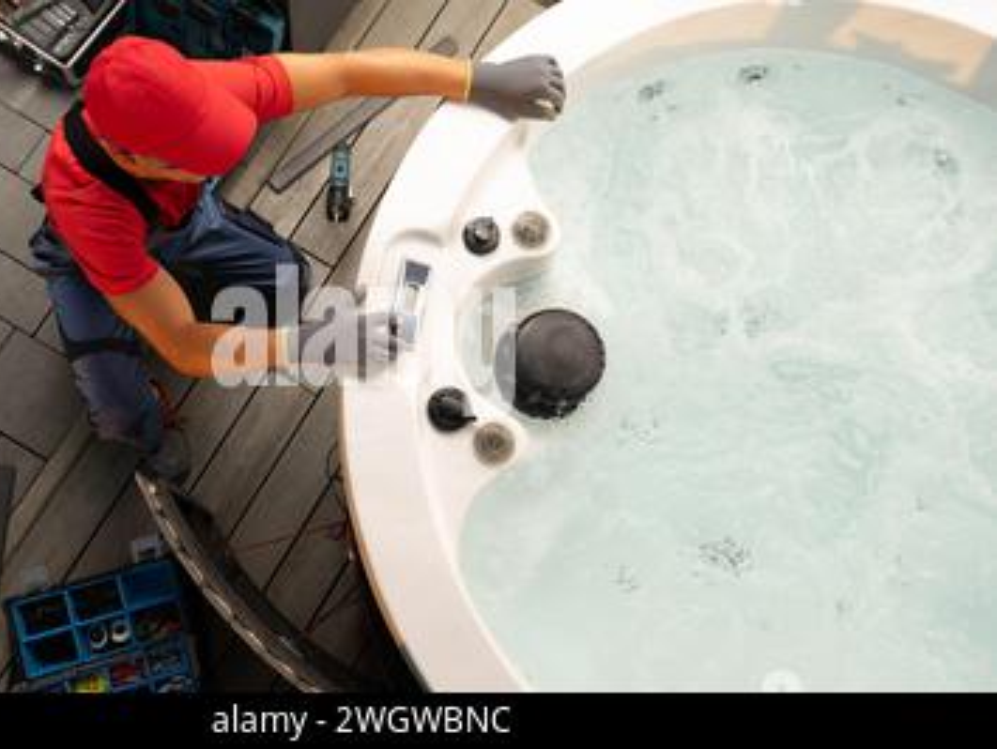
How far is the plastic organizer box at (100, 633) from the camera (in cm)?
231.8
